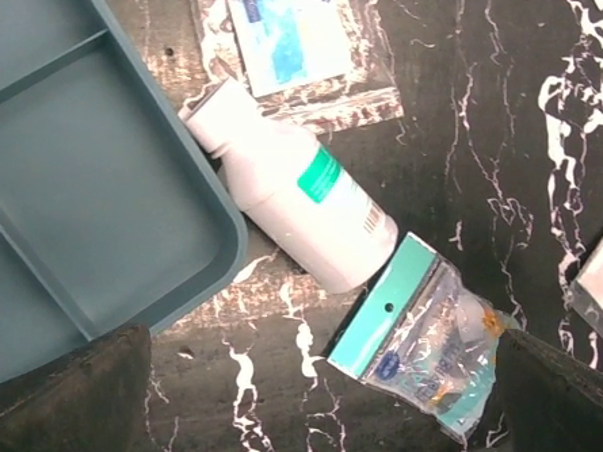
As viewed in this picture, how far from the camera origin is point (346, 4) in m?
0.282

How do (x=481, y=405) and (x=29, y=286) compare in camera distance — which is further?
(x=481, y=405)

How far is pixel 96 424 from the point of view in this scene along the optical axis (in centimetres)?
11.5

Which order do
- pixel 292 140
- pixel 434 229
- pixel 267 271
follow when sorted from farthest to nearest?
pixel 434 229 > pixel 267 271 > pixel 292 140

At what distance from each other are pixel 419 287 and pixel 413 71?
111 millimetres

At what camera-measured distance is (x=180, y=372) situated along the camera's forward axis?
274mm

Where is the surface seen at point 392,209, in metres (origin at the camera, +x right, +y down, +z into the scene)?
(0.047, -0.008, 0.302)

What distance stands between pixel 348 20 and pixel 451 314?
0.156 m

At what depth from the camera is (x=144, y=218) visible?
0.854ft

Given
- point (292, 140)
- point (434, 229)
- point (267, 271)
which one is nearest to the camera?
point (292, 140)

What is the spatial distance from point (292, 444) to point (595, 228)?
22.3cm

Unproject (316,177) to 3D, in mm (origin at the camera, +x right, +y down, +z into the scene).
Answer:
(6, -19, 240)

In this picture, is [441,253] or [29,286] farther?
[441,253]

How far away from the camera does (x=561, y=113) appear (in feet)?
1.092

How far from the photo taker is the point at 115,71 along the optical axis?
0.248m

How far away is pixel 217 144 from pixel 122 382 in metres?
0.129

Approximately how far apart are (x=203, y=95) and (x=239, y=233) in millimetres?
65

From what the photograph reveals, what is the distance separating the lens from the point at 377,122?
29.5 cm

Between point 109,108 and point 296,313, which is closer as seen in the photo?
point 109,108

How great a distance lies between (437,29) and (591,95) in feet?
0.359

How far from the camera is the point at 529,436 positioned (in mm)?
121

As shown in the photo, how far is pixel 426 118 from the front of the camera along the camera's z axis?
0.997 feet

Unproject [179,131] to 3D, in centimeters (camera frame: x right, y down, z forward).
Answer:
(-4.7, -3.6, 23.6)
